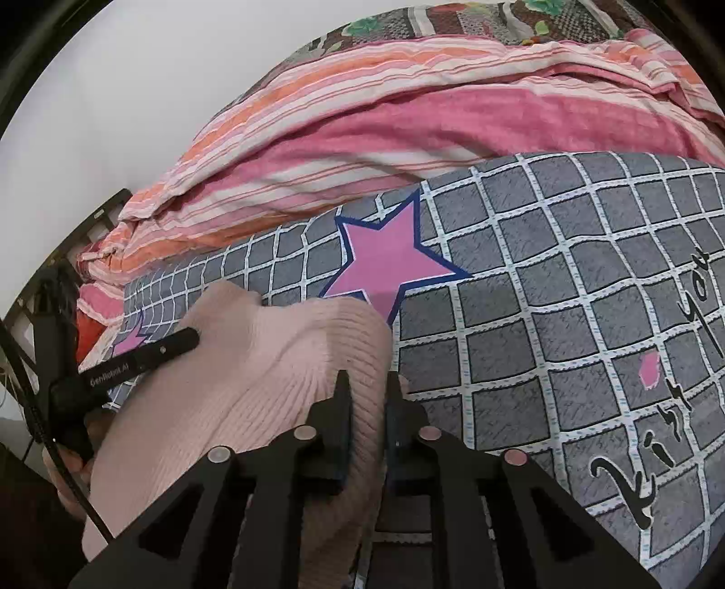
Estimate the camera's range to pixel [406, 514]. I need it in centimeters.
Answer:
9.7 centimeters
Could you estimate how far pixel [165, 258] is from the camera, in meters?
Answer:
0.413 meters
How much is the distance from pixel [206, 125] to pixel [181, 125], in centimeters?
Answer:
39.7 centimeters
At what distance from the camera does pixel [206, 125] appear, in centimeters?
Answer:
32.8 centimeters
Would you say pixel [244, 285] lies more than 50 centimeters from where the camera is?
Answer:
no
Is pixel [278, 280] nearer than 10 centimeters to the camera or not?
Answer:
no
